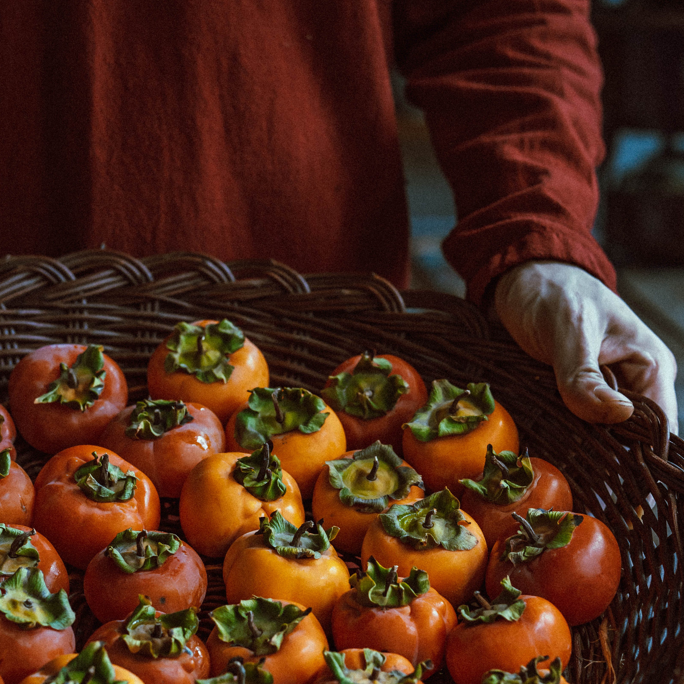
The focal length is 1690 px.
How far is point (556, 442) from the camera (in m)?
0.987
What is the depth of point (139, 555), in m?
0.867
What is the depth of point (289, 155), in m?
1.113
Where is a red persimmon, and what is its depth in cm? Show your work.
Position in the image: (560, 563)
Endpoints: (492, 547), (619, 576)
Apparent span = √((619 - 492)² + (576 - 547)²) = 130 px
Physical span ≈ 6.6 cm
Distance = focal length × physical span / apparent span = 1690 × 6.6 / 130 = 85.8 cm
